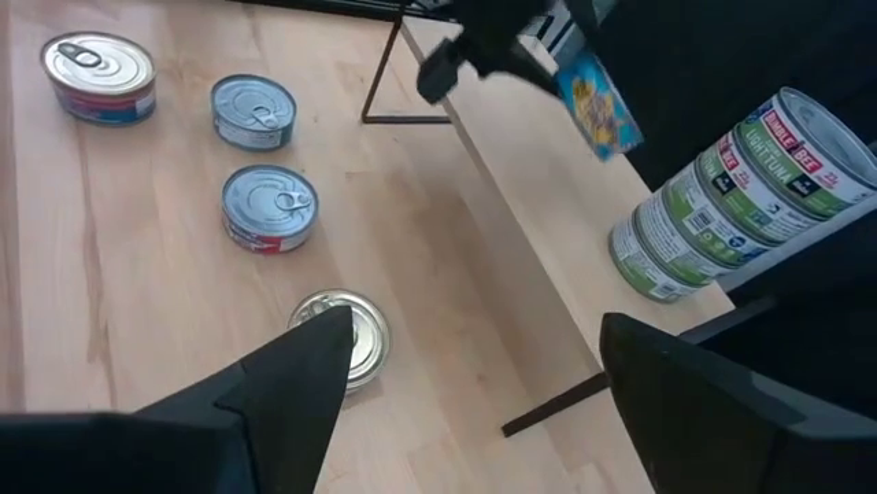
Input: Which way should I slide the crop box to centre the silver-lidded tin at 269,196, left or right?
A) right
B) left
Output: B) left
Input: Of right or left, which half of the picture lacks the green-sided tuna tin at 809,151?
A) left
B) right
Output: A) left
